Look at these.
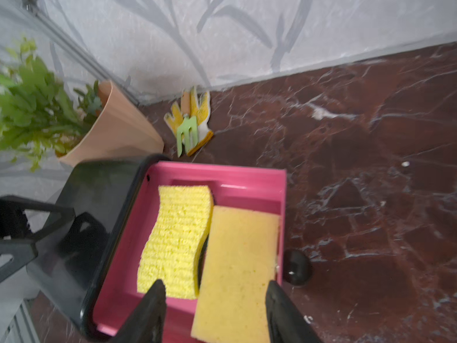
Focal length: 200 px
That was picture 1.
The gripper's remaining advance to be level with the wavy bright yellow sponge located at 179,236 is 10 cm.
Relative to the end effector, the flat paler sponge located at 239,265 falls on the right.
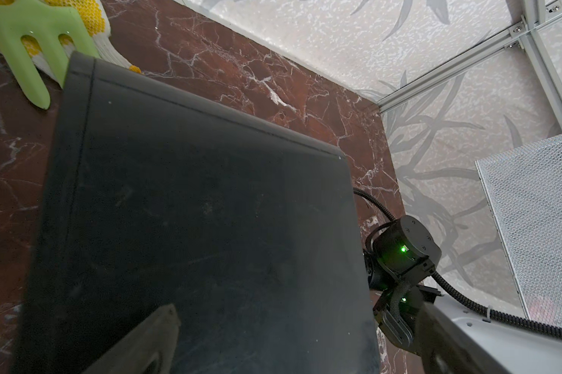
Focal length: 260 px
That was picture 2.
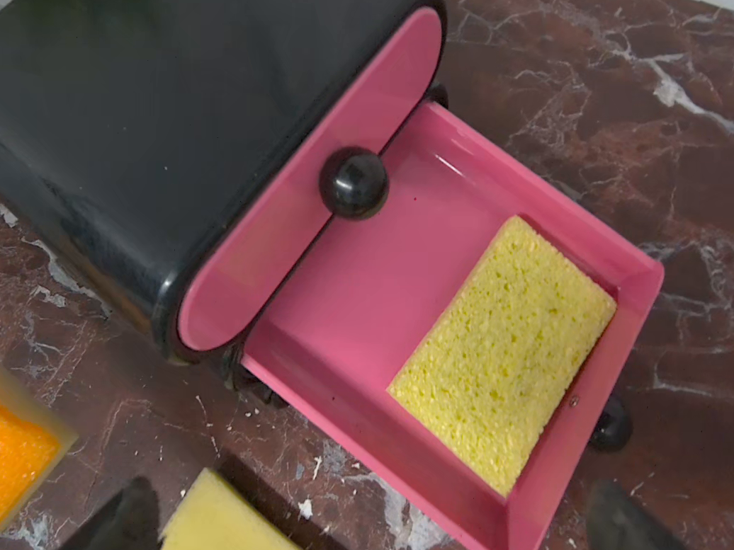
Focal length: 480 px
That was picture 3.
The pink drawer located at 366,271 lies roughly 19 cm from the fingertips.
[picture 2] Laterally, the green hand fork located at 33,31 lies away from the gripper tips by 24 cm to the left.
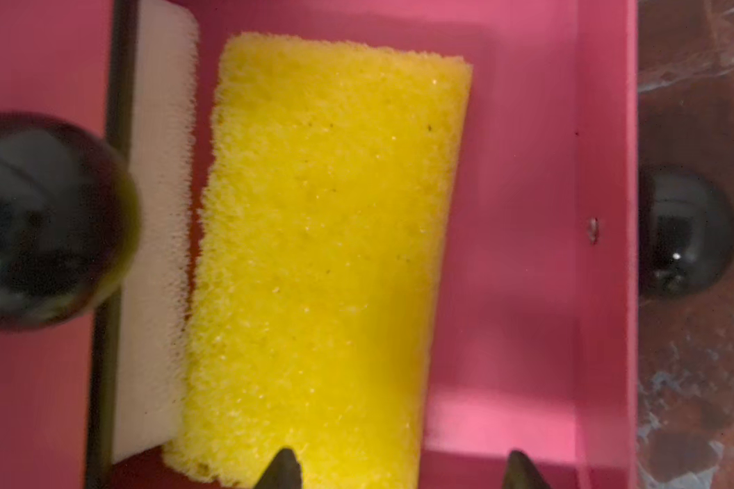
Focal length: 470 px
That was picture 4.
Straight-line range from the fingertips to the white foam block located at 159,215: 8 cm.
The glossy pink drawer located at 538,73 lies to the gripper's right.
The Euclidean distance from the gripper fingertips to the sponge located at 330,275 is 5 cm.
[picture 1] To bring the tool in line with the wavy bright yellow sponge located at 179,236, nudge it left.
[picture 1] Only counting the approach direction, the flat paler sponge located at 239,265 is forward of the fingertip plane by 7 cm.
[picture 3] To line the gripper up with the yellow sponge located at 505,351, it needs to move 7 cm to the right.
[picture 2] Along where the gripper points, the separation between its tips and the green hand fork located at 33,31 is 20 cm.
